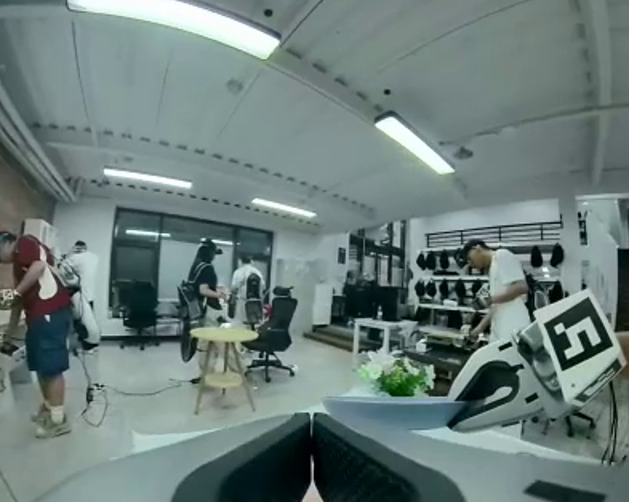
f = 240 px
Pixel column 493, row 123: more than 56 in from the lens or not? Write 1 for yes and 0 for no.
1
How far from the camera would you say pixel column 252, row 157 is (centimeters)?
Pixel column 252, row 157 sits about 327.2 cm away.
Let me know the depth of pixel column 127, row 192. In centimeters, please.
Roughly 401.9 cm.
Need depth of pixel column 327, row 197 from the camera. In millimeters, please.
About 4398 mm.
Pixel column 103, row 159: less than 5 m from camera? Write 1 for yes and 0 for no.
1
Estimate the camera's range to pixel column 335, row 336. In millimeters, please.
About 4900 mm.
